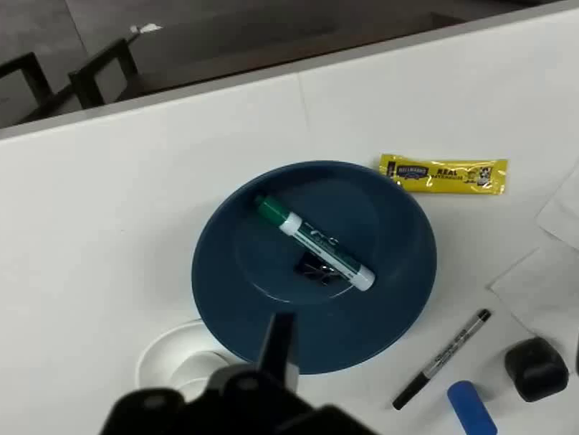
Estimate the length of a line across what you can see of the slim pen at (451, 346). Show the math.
Physical span ~ 13.8 cm
Edges: (394, 407), (488, 309)
Span in the image = sqrt((488 - 394)**2 + (407 - 309)**2) = 136 px
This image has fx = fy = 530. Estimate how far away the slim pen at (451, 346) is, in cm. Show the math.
Distance = focal length * physical span / span in the image = 530 * 13.8 / 136 = 53.8 cm
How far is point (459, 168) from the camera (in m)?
0.422
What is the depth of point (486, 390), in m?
0.555
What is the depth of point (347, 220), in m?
0.427
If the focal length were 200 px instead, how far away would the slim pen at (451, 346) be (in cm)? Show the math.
Distance = focal length * physical span / span in the image = 200 * 13.8 / 136 = 20.3 cm
